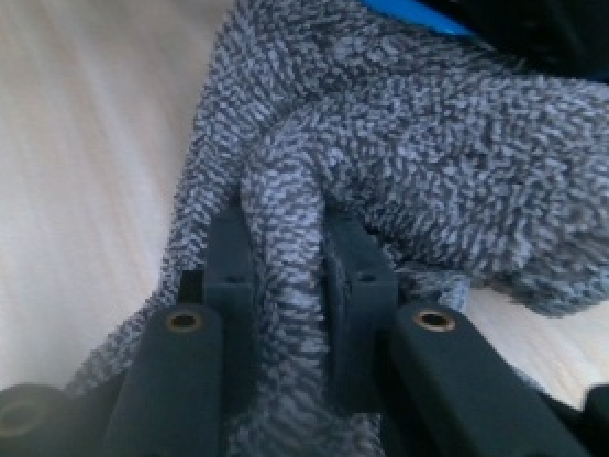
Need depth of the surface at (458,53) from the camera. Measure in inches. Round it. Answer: about 4 inches
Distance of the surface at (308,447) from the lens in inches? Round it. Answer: about 3 inches
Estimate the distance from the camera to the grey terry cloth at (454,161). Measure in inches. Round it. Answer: about 3 inches
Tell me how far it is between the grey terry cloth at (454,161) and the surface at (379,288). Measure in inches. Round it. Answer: about 1 inch
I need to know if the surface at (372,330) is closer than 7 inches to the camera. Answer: yes
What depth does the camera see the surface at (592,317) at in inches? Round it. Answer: about 5 inches
